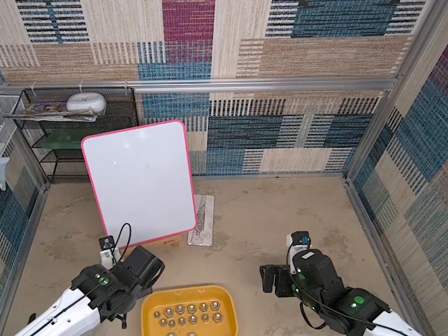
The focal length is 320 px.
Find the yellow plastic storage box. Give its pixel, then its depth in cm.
(192, 318), 87.8 cm
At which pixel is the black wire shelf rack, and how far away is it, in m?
(55, 121), 0.816 m
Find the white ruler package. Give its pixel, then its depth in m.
(201, 234), 1.056 m
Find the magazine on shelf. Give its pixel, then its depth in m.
(37, 112), 0.925 m
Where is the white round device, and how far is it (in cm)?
(91, 102), 90.1 cm
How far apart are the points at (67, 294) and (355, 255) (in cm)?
89.2
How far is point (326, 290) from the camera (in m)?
0.585
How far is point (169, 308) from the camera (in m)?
0.897
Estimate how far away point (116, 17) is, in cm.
81.5
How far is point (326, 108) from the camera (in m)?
1.058
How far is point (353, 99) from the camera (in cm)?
102.5
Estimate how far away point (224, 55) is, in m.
0.907
